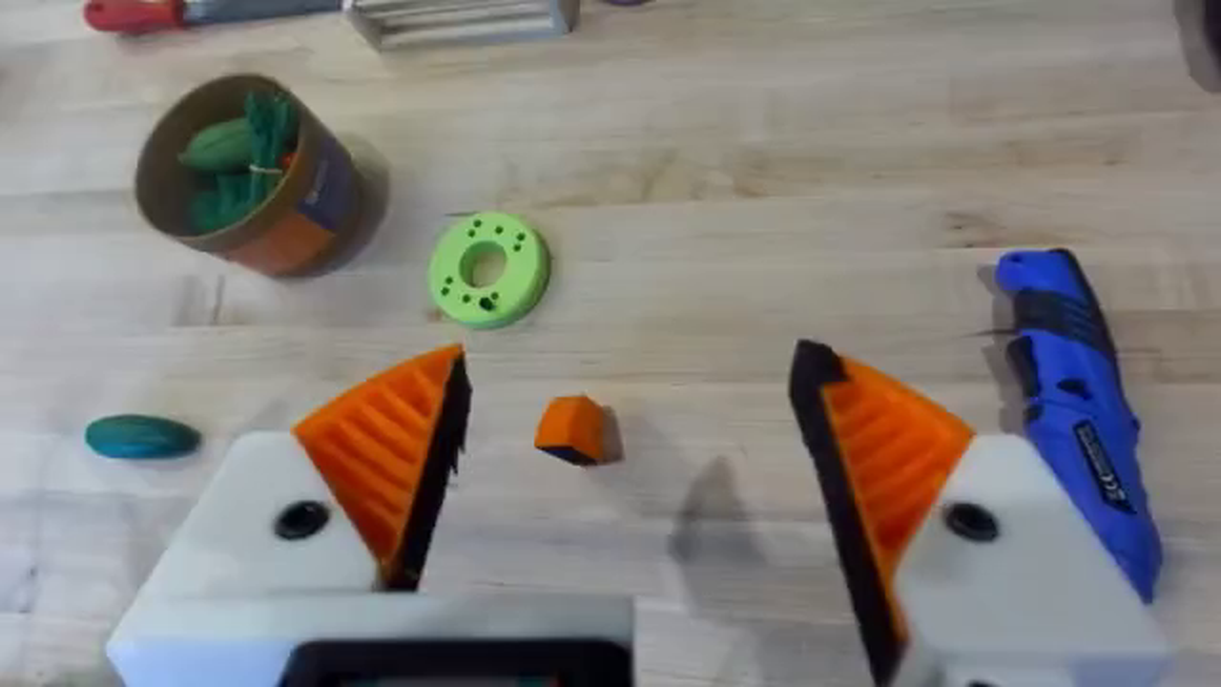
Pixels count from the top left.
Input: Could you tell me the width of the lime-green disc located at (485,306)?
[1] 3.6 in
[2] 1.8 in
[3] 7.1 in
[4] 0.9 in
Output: 1
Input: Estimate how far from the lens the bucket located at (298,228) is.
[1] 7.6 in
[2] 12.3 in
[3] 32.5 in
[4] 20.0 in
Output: 4
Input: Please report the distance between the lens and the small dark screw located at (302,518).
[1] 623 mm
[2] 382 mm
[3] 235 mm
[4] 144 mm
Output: 4
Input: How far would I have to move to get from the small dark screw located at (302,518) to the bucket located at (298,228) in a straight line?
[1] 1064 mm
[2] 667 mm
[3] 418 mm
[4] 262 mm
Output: 3
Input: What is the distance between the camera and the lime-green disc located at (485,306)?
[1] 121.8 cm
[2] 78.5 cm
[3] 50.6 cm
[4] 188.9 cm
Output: 3
